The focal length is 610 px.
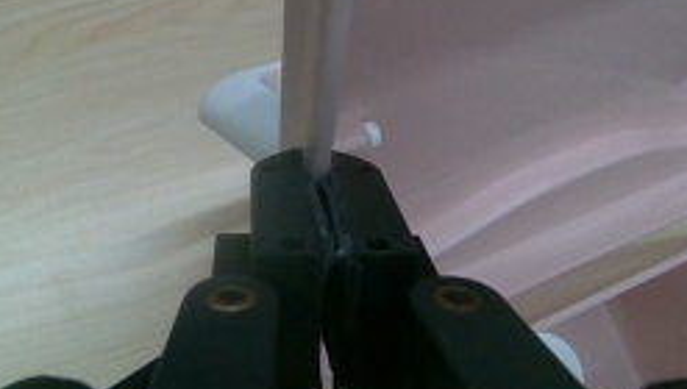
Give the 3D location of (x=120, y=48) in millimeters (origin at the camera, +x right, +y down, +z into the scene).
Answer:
(-120, -79, 309)

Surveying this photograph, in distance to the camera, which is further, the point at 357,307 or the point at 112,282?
the point at 112,282

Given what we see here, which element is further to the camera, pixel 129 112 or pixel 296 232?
pixel 129 112

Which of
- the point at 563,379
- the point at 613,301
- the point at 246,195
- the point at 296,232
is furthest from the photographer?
the point at 613,301

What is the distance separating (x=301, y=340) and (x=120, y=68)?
0.27 m

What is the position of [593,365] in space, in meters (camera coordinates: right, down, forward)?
(0.133, 0.092, 0.354)

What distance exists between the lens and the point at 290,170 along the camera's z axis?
0.11 metres

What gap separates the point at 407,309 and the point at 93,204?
251mm

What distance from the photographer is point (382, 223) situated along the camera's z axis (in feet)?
0.29

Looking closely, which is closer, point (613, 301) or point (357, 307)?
point (357, 307)

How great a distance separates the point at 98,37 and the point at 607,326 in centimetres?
32.1

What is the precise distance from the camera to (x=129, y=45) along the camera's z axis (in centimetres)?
31.1

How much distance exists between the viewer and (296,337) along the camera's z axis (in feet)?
0.27

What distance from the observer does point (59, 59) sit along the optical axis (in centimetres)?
29.7

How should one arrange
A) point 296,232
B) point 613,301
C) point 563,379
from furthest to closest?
point 613,301 → point 296,232 → point 563,379

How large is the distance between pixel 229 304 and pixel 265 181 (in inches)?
1.23

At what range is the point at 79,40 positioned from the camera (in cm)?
30.2

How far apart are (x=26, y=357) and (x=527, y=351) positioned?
0.27 m

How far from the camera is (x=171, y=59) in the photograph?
1.040ft

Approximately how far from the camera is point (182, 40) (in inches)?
12.63

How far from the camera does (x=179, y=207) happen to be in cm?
30.3

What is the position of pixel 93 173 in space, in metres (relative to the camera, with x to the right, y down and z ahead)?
(-0.127, -0.010, 0.292)
